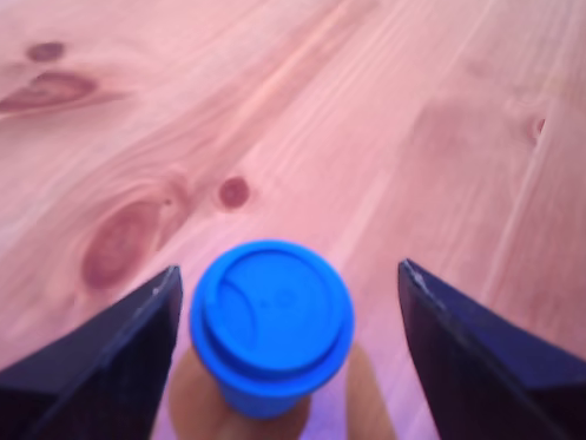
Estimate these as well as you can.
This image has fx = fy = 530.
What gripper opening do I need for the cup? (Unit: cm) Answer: 3.5 cm.
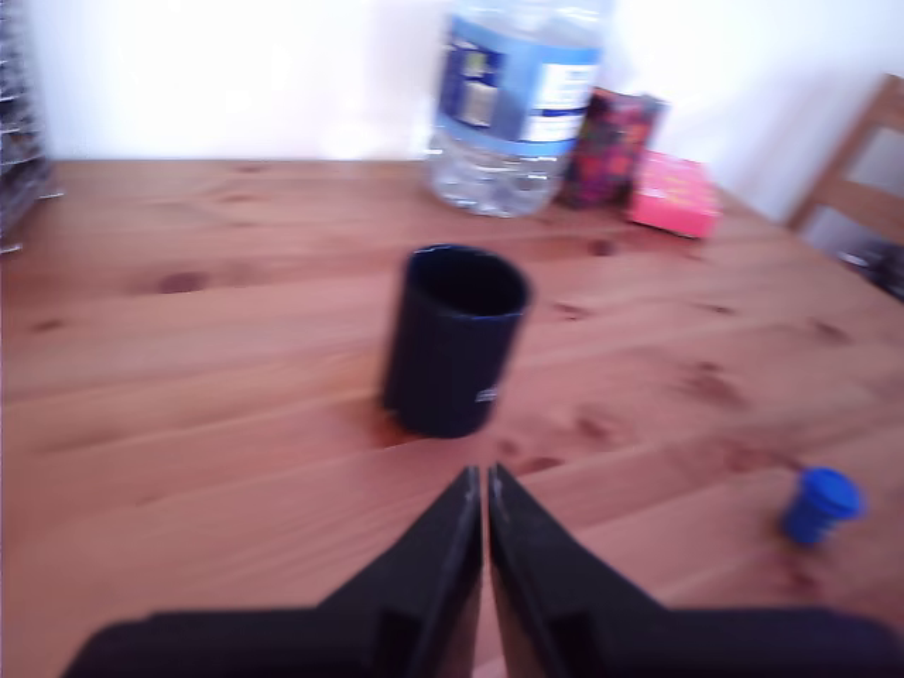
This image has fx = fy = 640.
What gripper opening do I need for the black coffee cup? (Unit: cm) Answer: 6.9 cm.
